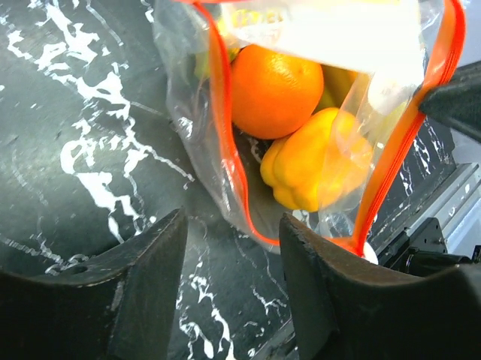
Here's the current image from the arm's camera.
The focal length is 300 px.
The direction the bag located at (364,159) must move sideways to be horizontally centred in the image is left.
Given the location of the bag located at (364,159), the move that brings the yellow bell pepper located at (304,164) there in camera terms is 2.7 cm to the right, 0.1 cm up and 4.1 cm back.
